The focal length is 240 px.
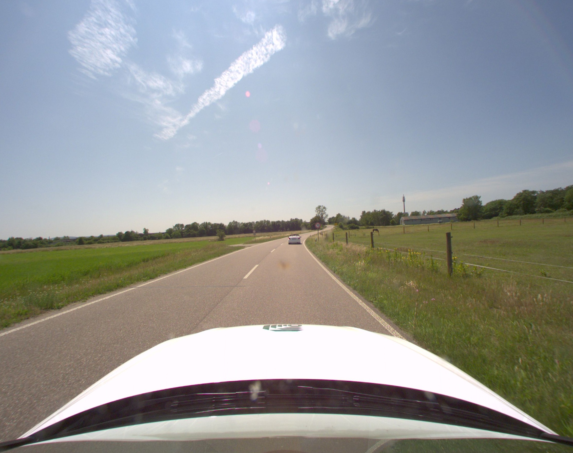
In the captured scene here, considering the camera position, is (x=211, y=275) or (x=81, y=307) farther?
(x=211, y=275)

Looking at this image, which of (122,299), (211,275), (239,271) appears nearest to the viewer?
(122,299)

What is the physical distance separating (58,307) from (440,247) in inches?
833

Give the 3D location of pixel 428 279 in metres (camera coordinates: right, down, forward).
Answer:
(3.97, 1.48, 6.80)

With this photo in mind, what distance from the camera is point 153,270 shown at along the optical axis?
33.0 feet

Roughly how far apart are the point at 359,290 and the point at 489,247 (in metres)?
16.5

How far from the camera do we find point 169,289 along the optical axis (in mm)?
6865

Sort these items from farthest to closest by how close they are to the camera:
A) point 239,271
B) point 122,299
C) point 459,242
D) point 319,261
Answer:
point 459,242, point 319,261, point 239,271, point 122,299

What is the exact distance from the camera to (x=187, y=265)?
39.8ft

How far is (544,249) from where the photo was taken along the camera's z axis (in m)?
14.8

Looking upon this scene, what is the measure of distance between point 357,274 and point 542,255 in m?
11.4

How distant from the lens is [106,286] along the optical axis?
22.4 ft

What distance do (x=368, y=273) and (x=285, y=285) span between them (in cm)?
284

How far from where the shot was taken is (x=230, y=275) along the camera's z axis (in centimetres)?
909

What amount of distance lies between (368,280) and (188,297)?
485 centimetres

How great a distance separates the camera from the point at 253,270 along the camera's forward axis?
33.6 feet

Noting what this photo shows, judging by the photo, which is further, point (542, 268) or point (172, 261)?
point (172, 261)

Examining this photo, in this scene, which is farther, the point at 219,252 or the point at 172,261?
the point at 219,252

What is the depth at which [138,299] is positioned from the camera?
5.77 m

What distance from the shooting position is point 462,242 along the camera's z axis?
2206 cm

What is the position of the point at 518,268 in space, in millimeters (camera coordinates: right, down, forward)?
(8281, 1501, 8807)

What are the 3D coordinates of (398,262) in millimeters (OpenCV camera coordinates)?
(4089, 1338, 8907)

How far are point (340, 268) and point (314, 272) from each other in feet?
3.46
